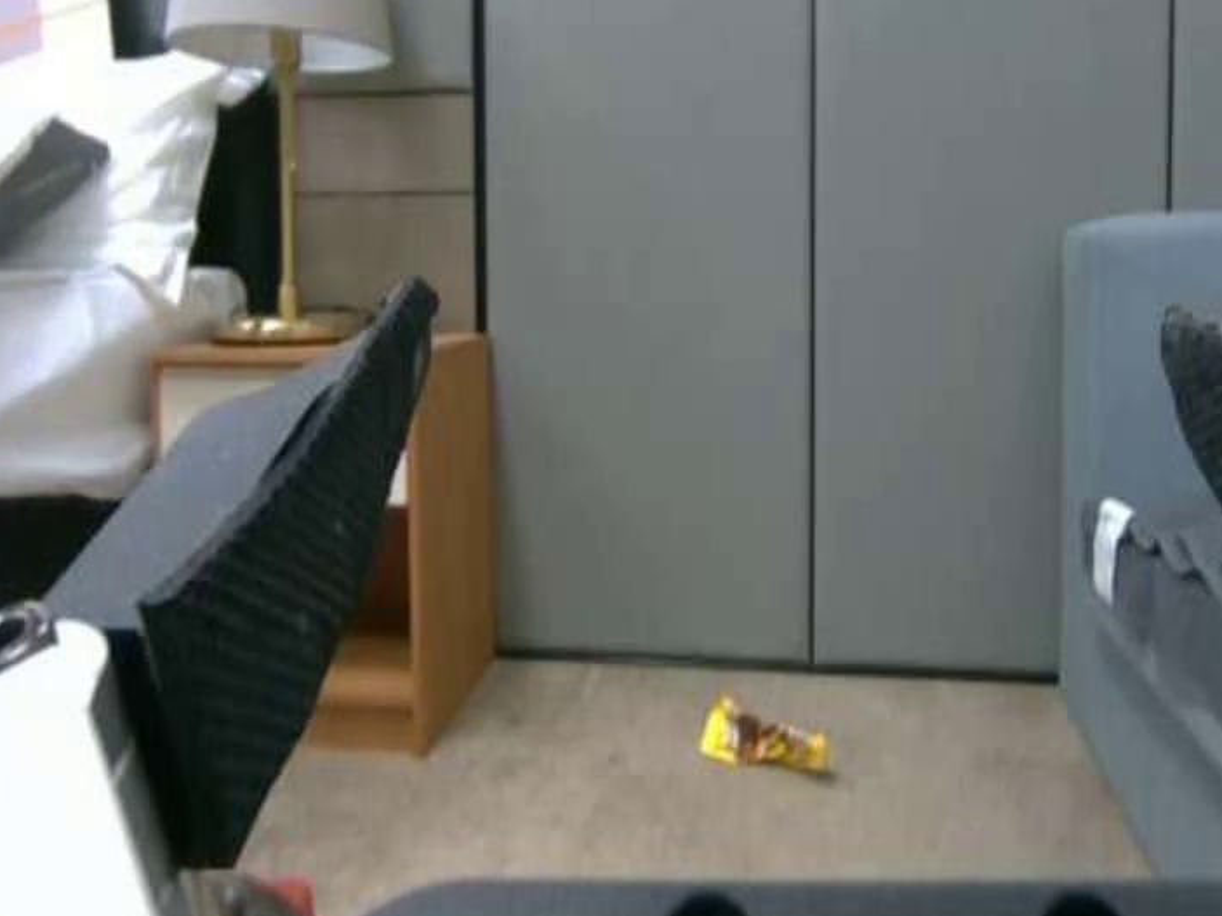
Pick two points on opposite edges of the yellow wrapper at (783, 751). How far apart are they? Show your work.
Actual size ≈ 17.6 cm
Edge pixels: (707, 723), (829, 768)
Size in the image = sqrt((829 - 707)^2 + (768 - 723)^2) = 130 px
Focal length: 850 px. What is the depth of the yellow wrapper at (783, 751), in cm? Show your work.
Distance = focal length * actual size / size in the image = 850 * 17.6 / 130 = 115.1 cm
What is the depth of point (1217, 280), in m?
1.056
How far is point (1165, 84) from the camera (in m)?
1.235
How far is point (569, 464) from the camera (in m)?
1.371
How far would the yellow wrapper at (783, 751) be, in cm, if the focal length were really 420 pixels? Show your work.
Distance = focal length * actual size / size in the image = 420 * 17.6 / 130 = 56.9 cm
